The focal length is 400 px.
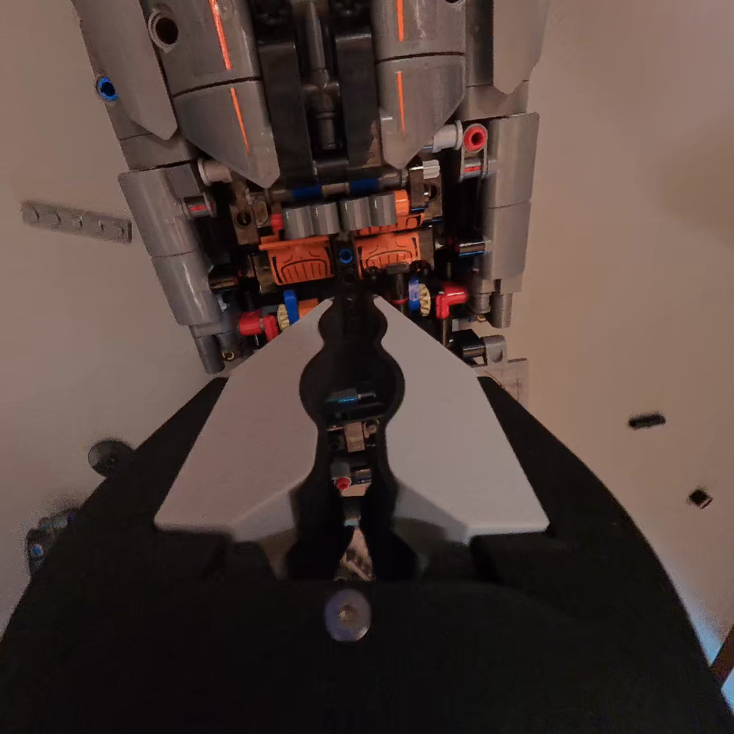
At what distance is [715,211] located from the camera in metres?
0.17

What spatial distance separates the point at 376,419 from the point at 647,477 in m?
0.19

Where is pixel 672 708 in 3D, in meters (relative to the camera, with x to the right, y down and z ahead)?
(0.034, 0.037, 0.048)

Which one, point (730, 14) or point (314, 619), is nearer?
point (314, 619)

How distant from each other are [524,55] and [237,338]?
0.12 meters

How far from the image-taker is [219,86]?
85 millimetres

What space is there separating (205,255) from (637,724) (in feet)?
0.45

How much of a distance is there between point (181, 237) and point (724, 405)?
0.28m

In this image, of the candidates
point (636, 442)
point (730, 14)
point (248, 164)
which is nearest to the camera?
point (248, 164)

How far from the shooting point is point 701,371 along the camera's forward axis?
0.21 meters

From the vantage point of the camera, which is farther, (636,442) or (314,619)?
(636,442)

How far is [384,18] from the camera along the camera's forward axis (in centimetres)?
8.1

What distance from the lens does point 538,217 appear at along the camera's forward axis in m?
0.17

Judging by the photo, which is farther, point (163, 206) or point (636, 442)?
point (636, 442)

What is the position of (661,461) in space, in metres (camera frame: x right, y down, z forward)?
(0.168, 0.053, 0.241)

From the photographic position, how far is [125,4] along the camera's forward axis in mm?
81

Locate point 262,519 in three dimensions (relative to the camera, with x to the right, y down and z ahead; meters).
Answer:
(-0.017, 0.024, 0.066)

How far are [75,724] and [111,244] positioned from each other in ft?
0.55

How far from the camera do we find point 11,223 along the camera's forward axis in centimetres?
15.4

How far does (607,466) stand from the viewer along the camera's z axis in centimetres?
24.0

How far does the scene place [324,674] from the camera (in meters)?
0.05

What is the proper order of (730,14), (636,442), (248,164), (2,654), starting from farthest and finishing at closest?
(636,442)
(730,14)
(248,164)
(2,654)

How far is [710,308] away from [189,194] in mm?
234
